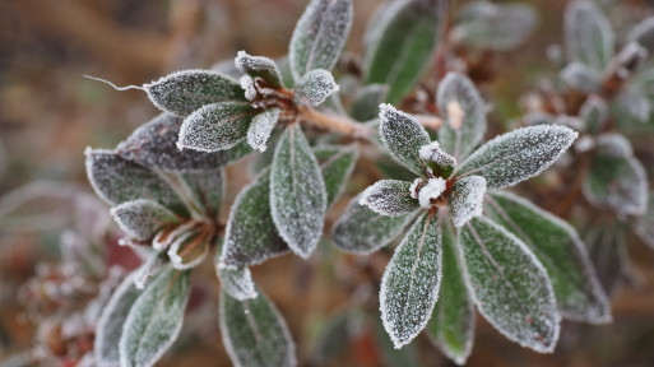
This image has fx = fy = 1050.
How far are the frosted leaf seen at (412,282) and the spot at (230,255) from each other?
[a] 2 cm
[b] 4 cm
[c] 1 cm
Answer: [b] 4 cm
Depth of the frosted leaf seen at (412,282) from the viewer?
[a] 32 cm
[b] 18 cm
Answer: [b] 18 cm
I'd like to know the distance between the frozen foliage seen at (509,286) and the spot at (339,26).
[a] 14 cm
[b] 9 cm
[c] 6 cm
[d] 22 cm
Answer: [c] 6 cm
